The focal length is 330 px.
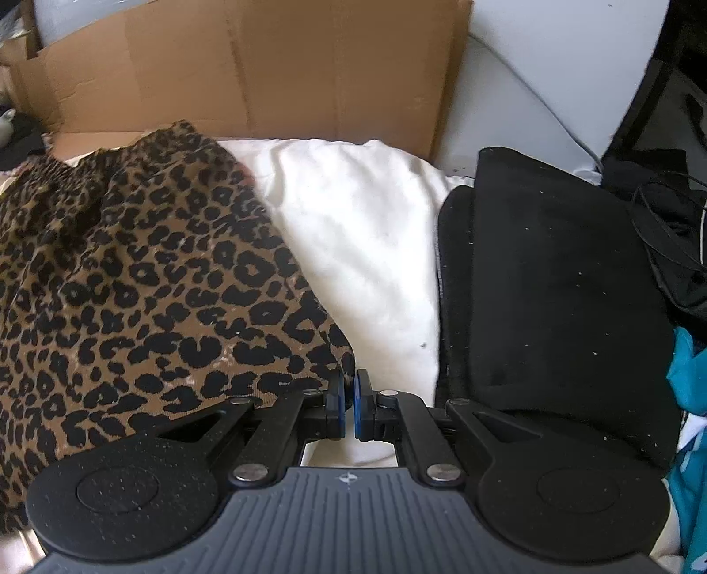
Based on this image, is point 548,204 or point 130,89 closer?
point 548,204

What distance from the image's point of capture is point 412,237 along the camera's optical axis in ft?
0.85

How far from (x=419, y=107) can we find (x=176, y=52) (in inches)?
12.14

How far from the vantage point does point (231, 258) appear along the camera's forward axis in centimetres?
22.3

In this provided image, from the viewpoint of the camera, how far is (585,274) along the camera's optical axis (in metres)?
0.22

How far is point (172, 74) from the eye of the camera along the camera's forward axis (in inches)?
11.89

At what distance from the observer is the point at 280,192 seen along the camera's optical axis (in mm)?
288

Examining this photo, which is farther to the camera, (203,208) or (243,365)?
(203,208)

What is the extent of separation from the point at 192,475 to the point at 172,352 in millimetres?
163

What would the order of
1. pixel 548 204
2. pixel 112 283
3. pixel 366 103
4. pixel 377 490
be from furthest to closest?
pixel 366 103, pixel 548 204, pixel 112 283, pixel 377 490

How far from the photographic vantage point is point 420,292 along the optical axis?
0.23m

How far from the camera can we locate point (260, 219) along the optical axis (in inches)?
9.25

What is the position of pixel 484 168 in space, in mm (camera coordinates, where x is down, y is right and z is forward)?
(-129, 128, 290)

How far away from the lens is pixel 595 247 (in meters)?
0.23

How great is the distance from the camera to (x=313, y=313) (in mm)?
203

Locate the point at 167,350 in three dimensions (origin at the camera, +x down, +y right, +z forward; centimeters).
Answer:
(3.4, -12.3, 18.8)

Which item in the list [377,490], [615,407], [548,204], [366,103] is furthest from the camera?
[366,103]

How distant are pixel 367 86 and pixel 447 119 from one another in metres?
0.09

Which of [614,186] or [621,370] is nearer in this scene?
[621,370]

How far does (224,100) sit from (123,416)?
0.36 meters

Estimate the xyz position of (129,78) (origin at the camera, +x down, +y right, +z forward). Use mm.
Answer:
(-319, -327, 306)

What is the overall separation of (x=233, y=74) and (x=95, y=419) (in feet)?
1.22

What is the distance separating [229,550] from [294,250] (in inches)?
9.15
